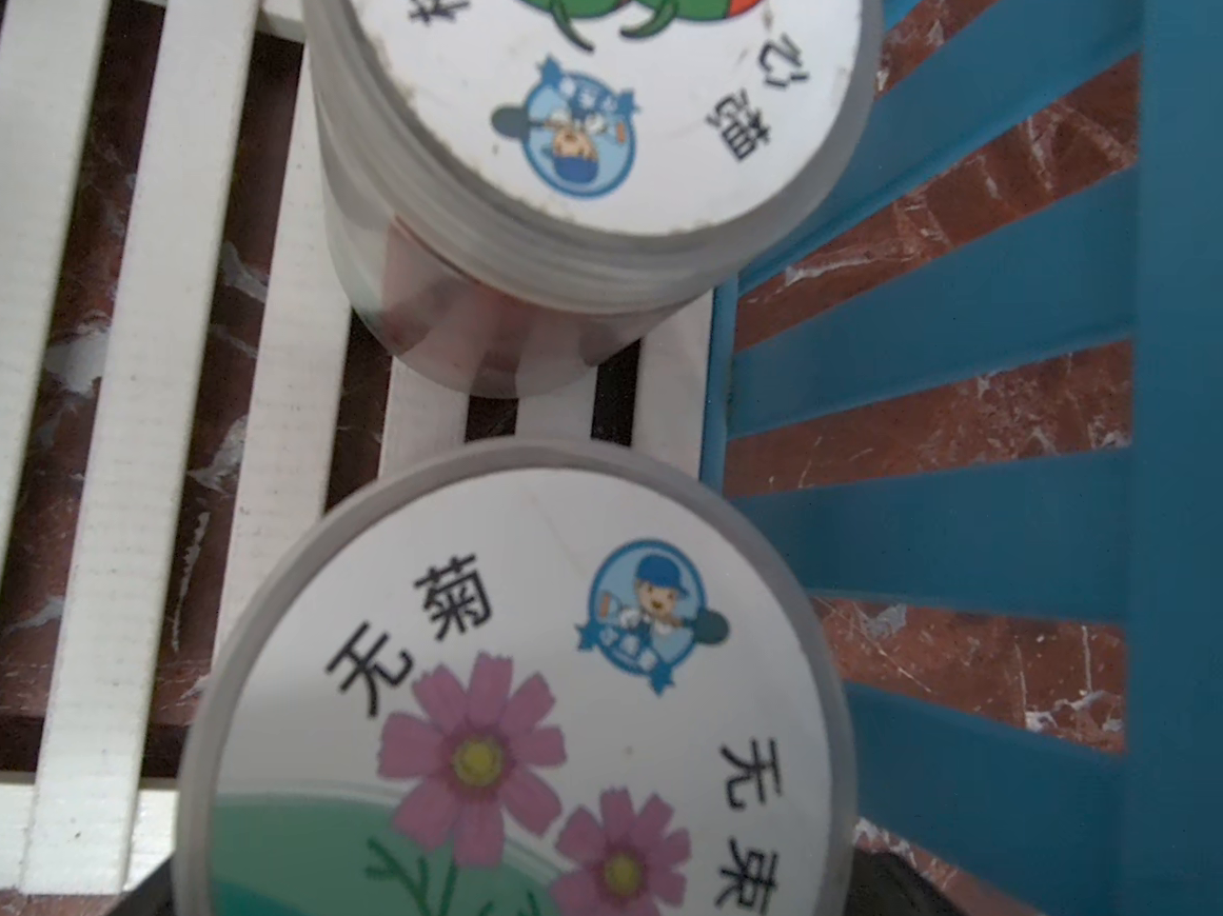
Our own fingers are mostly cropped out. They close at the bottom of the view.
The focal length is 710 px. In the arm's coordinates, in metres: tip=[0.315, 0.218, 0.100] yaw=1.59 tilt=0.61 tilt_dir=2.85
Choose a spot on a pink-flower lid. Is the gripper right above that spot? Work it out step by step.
Pink-flower lid: pixel (521, 769)
Spot straight below the gripper: (535, 879)
Offset right in the image: about -0.005 m
Offset up in the image: about 0.017 m
Image right, in the arm's axes = (cos(yaw), sin(yaw)) = (cos(1.59), sin(1.59)) = (-0.019, 1.000)
Image up, in the arm's axes = (-sin(yaw), cos(yaw)) = (-1.000, -0.019)
Move = offset right * image right + offset up * image up = -0.005 * (-0.019, 1.000) + 0.017 * (-1.000, -0.019) = (-0.017, -0.005) m
Target = tip + move = (0.315, 0.218) + (-0.017, -0.005) = (0.298, 0.213) m
Length of the move = sqrt((-0.017)^2 + (-0.005)^2) = 0.018 m
Lined up (within 0.02 m)? 0.018 < 0.02, so yes
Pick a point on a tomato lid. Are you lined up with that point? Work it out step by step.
Tomato lid: pixel (612, 1)
Spot straight below the gripper: (535, 879)
Offset right in the image: about 0.007 m
Offset up in the image: about 0.110 m
Image right, in the arm's axes = (cos(yaw), sin(yaw)) = (cos(1.59), sin(1.59)) = (-0.019, 1.000)
Image up, in the arm's axes = (-sin(yaw), cos(yaw)) = (-1.000, -0.019)
Move = offset right * image right + offset up * image up = 0.007 * (-0.019, 1.000) + 0.110 * (-1.000, -0.019) = (-0.110, 0.005) m
Target = tip + move = (0.315, 0.218) + (-0.110, 0.005) = (0.205, 0.223) m
Length of the move = sqrt((-0.110)^2 + 0.005^2) = 0.110 m
Lined up (within 0.02 m)? 0.110 >= 0.02, so no
